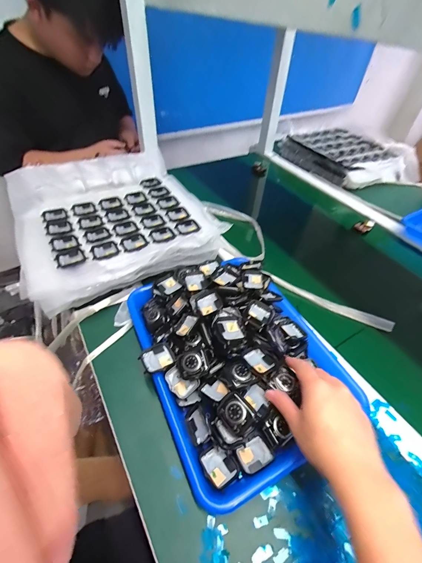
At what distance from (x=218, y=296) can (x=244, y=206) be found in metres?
0.759

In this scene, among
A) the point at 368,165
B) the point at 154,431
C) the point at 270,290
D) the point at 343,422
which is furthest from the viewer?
the point at 368,165

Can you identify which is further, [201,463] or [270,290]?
[270,290]

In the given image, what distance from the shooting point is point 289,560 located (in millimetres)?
274

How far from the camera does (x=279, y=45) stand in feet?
2.398

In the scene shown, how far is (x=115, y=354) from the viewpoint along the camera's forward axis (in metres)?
0.426

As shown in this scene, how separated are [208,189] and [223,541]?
98.5cm

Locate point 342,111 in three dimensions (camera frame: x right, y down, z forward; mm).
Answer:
(847, -1095, 1742)

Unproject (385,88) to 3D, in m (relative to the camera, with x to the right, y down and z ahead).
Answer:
(1.107, -1.222, 1.716)

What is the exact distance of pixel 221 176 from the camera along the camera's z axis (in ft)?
3.345

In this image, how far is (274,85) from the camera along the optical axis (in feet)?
2.650

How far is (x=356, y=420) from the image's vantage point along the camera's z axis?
0.872ft

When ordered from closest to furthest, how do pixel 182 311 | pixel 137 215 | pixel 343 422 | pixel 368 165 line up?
pixel 343 422
pixel 182 311
pixel 137 215
pixel 368 165

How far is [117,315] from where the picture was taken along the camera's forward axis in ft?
1.507

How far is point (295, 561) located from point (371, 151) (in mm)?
994

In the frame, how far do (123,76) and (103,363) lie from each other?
0.834 metres

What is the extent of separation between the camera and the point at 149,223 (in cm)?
54.6

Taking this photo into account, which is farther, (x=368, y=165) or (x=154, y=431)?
(x=368, y=165)

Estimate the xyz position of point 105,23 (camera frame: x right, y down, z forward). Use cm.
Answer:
(-27.3, -66.6, 69.7)

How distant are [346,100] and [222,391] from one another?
6.499 feet

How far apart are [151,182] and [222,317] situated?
0.412m

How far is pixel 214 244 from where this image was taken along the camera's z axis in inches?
20.31

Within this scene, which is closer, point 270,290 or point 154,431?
point 154,431
